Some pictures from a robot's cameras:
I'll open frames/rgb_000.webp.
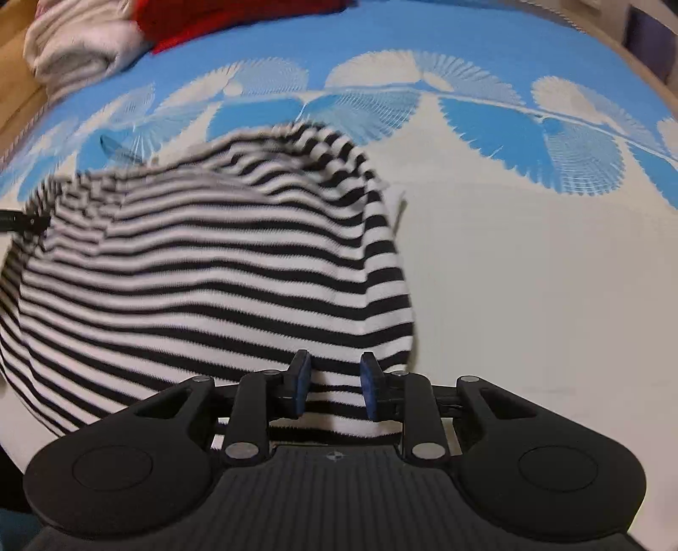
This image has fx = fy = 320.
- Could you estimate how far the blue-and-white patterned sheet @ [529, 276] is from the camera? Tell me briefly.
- The blue-and-white patterned sheet @ [529, 276] sits 20.6 cm from the camera.
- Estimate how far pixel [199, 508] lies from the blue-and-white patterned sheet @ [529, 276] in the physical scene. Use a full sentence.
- The blue-and-white patterned sheet @ [529, 276] and pixel [199, 508] sit about 24.0 cm from each other.
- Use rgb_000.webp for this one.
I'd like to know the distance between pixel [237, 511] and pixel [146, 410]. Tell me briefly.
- The straight-line distance between pixel [237, 511] and pixel [146, 410] is 4.4 cm.
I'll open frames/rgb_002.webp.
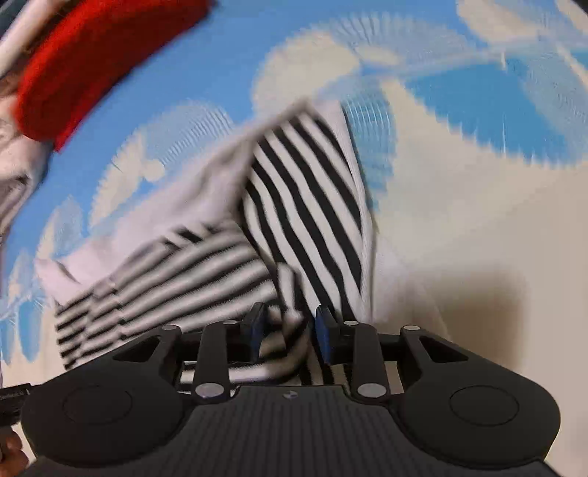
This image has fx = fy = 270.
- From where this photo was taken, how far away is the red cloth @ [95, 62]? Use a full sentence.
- The estimated depth of the red cloth @ [95, 62] from the camera is 39.0 cm.
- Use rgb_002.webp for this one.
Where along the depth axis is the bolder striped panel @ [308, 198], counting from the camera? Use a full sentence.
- Looking through the camera, the bolder striped panel @ [308, 198] is about 19.3 cm away.
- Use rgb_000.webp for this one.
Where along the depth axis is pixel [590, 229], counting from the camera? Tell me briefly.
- Looking through the camera, pixel [590, 229] is about 21.7 cm away.
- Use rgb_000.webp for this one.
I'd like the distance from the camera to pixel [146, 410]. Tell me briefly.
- The camera depth at pixel [146, 410] is 6.8 cm.
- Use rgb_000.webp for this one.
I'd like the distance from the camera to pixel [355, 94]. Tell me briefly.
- Pixel [355, 94] is at a depth of 34.2 cm.
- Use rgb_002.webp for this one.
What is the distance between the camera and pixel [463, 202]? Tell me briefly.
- Looking through the camera, pixel [463, 202] is about 16.6 cm away.
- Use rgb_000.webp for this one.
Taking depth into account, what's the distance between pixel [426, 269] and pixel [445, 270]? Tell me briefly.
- The 3D distance between pixel [426, 269] and pixel [445, 270] comes to 1.4 cm.
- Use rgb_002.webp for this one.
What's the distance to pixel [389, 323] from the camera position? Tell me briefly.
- Measured from the camera, pixel [389, 323] is 16.4 cm away.
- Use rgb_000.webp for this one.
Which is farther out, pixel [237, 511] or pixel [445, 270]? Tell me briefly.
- For pixel [237, 511] versus pixel [445, 270], the deeper object is pixel [445, 270].
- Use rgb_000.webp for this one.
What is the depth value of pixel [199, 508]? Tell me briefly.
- The camera's distance to pixel [199, 508] comes out to 4.0 cm.
